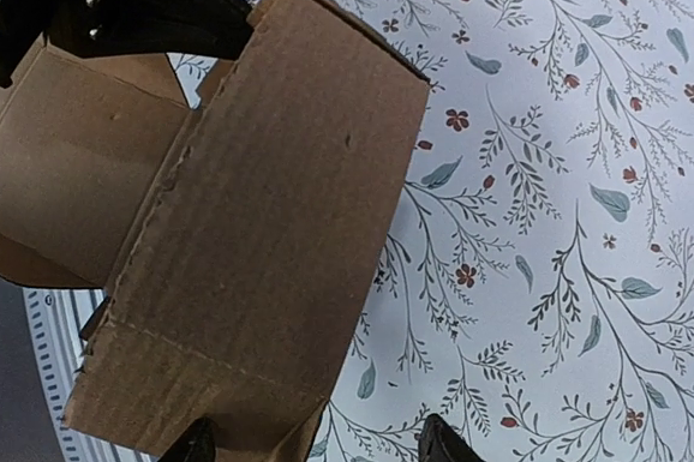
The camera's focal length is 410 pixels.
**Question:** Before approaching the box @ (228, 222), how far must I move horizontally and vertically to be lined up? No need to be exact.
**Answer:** left 0.02 m / up 0.05 m

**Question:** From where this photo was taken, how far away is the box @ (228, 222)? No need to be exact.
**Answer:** approximately 0.09 m

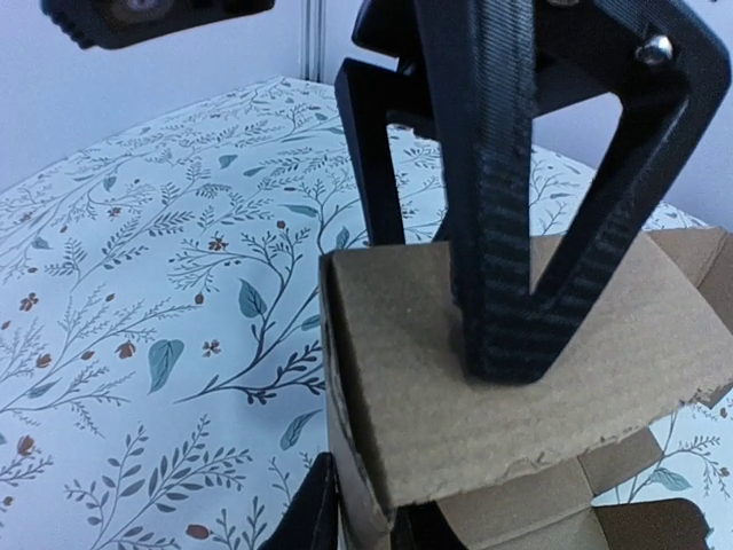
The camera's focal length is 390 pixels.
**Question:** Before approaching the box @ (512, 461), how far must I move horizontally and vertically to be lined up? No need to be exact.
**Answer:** right 0.02 m / up 0.04 m

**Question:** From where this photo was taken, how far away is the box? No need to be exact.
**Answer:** approximately 0.05 m

